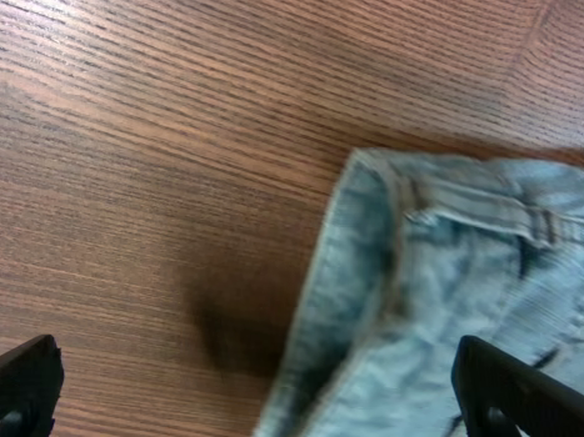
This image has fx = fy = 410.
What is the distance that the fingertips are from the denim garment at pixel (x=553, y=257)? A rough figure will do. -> ~0.13 m
